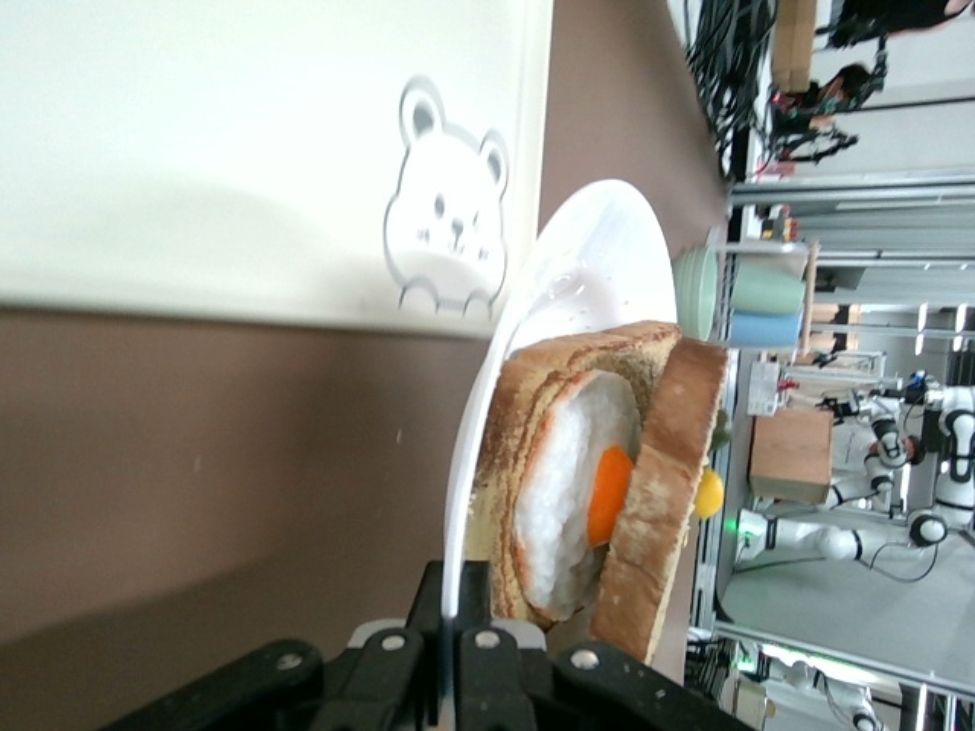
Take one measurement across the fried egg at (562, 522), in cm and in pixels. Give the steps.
Real size ≈ 7.9 cm
Edges: (536, 608), (609, 374)
Apparent size = √((609 − 536)² + (608 − 374)²) = 245 px
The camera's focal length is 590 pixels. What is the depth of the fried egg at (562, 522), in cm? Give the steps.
Distance = focal length × real size / apparent size = 590 × 7.9 / 245 = 19.0 cm
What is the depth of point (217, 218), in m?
0.176
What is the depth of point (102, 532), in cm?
15.5
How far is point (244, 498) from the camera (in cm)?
19.5
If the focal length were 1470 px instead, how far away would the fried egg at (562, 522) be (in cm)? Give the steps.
Distance = focal length × real size / apparent size = 1470 × 7.9 / 245 = 47.4 cm
